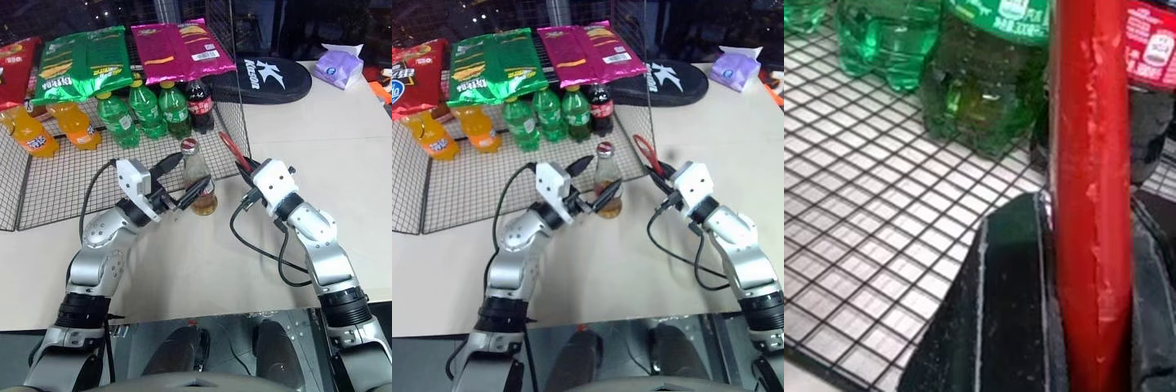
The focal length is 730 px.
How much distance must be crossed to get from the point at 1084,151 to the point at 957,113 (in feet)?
0.893

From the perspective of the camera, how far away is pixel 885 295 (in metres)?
0.248

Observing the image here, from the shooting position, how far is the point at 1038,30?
308 millimetres

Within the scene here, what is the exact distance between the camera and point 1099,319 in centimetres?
7.1

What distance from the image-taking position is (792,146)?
0.307 metres

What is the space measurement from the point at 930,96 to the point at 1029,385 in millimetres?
290

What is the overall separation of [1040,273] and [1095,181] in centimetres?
1.2

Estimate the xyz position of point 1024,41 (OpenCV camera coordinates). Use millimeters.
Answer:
(19, -67, 311)

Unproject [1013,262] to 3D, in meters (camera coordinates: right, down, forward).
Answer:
(0.004, 0.007, 0.076)

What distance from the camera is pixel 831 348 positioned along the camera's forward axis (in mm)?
222

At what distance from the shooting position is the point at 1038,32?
0.309 m

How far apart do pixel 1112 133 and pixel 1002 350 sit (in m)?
0.023

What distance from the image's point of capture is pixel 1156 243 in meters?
0.079

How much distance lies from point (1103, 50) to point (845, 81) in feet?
1.057

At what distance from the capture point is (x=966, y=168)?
1.128 feet

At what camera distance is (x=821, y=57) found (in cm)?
38.8

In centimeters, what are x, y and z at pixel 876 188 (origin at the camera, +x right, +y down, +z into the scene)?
(-4.2, -0.3, 30.1)
